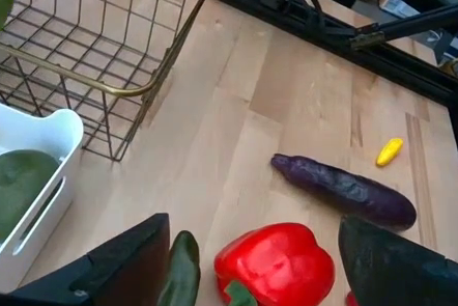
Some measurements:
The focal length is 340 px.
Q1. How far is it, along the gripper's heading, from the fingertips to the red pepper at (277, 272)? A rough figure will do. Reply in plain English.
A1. Depth-wise, along the approach, the red pepper at (277, 272) lies in front of the fingers by 0.10 m.

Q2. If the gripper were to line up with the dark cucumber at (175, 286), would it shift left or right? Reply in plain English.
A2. Horizontally, the dark cucumber at (175, 286) is offset from the gripper to the left.

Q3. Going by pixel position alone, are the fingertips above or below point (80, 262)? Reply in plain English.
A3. The fingertips appear above point (80, 262) in the shot.

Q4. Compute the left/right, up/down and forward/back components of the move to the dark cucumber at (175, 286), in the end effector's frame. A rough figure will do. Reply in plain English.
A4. Using the gripper's own axes, the move from the fingertips to the dark cucumber at (175, 286) is 0.05 m left, 0.10 m down and 0.10 m forward.

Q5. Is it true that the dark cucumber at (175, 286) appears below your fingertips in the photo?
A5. Yes.

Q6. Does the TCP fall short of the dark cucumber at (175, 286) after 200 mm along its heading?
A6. no

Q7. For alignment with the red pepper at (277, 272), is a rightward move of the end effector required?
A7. yes

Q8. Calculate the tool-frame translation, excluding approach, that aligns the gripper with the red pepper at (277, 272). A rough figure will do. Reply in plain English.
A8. The sideways and vertical offset from the gripper's axis to the red pepper at (277, 272) is 0.03 m right and 0.09 m down.

